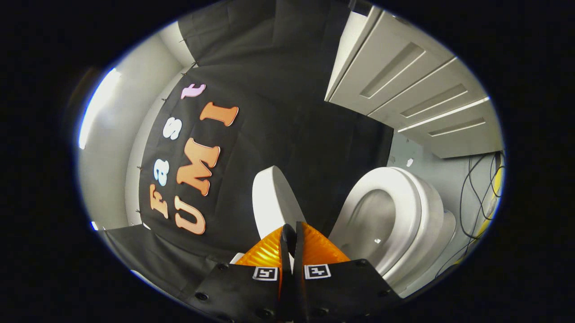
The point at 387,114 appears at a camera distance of 31.7 cm.
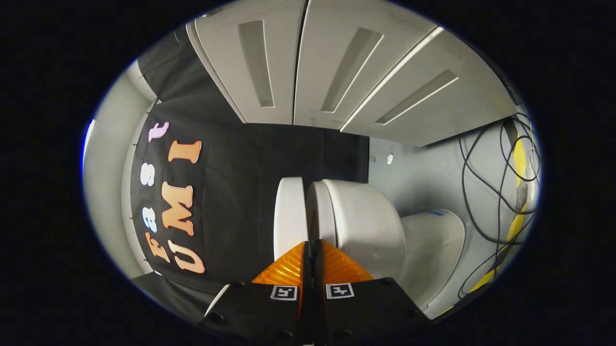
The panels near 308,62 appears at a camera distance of 14.6 cm.
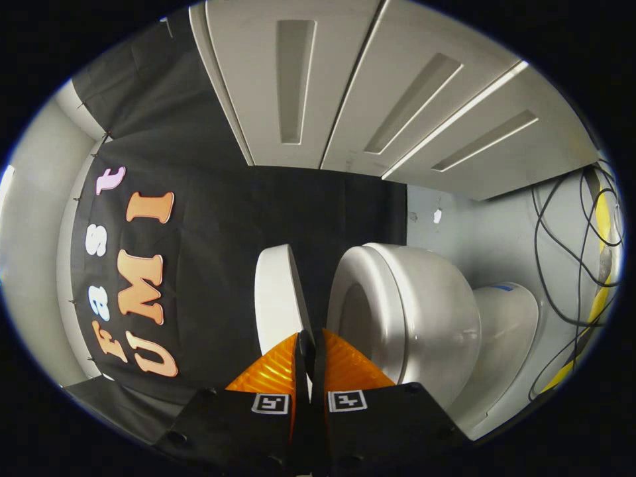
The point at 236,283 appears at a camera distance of 82.9 cm.
